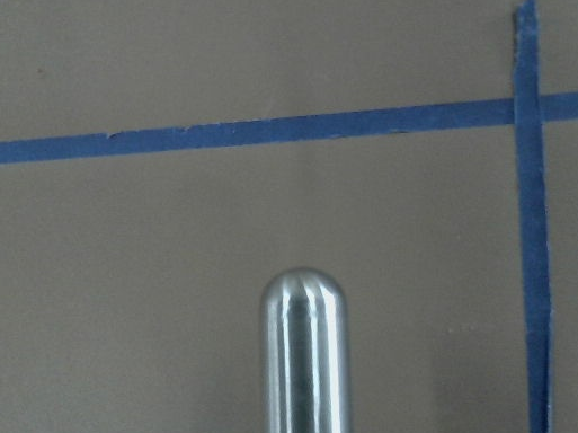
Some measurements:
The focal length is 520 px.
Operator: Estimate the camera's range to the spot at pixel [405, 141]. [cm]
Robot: approx. 20.7 centimetres
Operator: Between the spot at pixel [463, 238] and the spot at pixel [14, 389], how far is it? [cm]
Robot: approx. 20.7 centimetres
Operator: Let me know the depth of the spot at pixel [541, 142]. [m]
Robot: approx. 0.200 metres
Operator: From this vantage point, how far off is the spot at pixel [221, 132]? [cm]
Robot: approx. 21.6 centimetres
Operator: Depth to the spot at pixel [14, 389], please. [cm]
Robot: approx. 23.2 centimetres
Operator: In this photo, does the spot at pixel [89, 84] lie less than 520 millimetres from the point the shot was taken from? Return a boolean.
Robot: true
